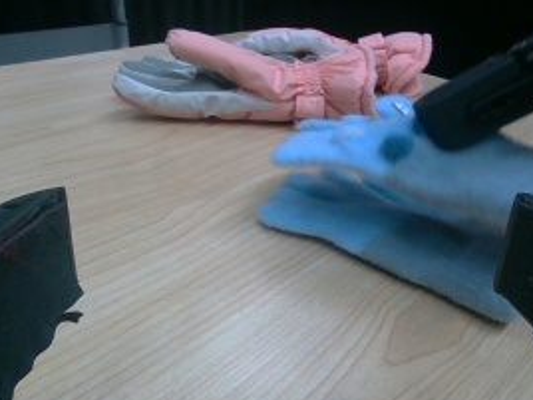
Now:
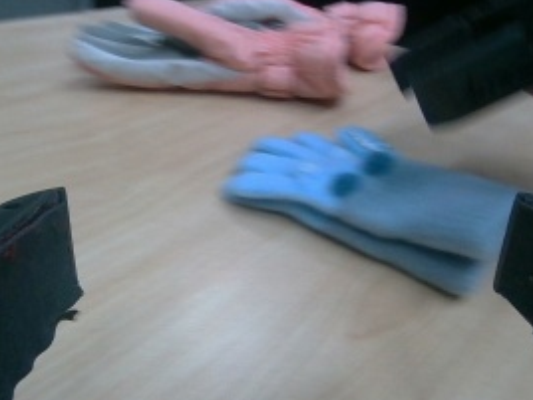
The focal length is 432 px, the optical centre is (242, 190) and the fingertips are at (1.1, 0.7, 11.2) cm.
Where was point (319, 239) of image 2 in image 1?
[355, 264]
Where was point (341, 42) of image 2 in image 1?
[371, 72]
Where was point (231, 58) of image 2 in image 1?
[264, 89]
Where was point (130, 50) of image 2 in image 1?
[167, 83]
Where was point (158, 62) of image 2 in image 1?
[194, 94]
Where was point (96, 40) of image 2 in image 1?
[135, 74]
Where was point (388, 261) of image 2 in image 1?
[427, 286]
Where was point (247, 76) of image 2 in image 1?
[279, 106]
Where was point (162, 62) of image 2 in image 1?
[198, 94]
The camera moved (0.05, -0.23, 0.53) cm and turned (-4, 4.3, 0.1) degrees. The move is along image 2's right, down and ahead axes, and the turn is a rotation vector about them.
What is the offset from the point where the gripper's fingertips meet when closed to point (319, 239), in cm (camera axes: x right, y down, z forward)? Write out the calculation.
Same point in image 1: (355, 264)
Lens distortion: small
Without the rotation = (355, 264) rotated by (4, -4.3, -0.1) degrees = (320, 232)
Shift in y = 232 - 239 = -7 px, too small to triangulate
Depth: about 19.8 cm
Right of the camera = (x - centre x) * depth / focal length = (319 - 242) * 19.8 / 432 = 3.5 cm
Down from the camera = (y - centre y) * depth / focal length = (239 - 190) * 19.8 / 432 = 2.2 cm
From the fingertips = (right, down, depth) - fingertips = (3.5, 2.2, 19.8) - (1.1, 0.7, 11.2) = (2.4, 1.5, 8.6) cm
Would closing now pinch that exact spot? no
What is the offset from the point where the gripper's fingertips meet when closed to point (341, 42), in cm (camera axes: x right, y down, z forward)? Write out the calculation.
Same point in image 1: (371, 72)
Lens distortion: small
Without the rotation = (371, 72) rotated by (4, -4.3, -0.1) degrees = (339, 41)
Shift in x = 339 - 341 = -2 px, too small to triangulate
Depth: about 30.7 cm
Right of the camera = (x - centre x) * depth / focal length = (341 - 242) * 30.7 / 432 = 7.0 cm
Down from the camera = (y - centre y) * depth / focal length = (42 - 190) * 30.7 / 432 = -10.5 cm
From the fingertips = (right, down, depth) - fingertips = (7.0, -10.5, 30.7) - (1.1, 0.7, 11.2) = (5.9, -11.2, 19.5) cm
Would closing now pinch that exact spot? no
